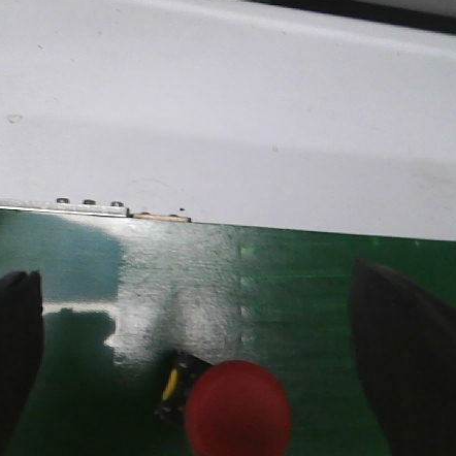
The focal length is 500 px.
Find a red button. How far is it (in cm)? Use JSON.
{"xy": [236, 410], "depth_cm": 17.2}
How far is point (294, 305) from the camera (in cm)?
26.7
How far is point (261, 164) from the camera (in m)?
0.360
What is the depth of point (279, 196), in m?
0.356
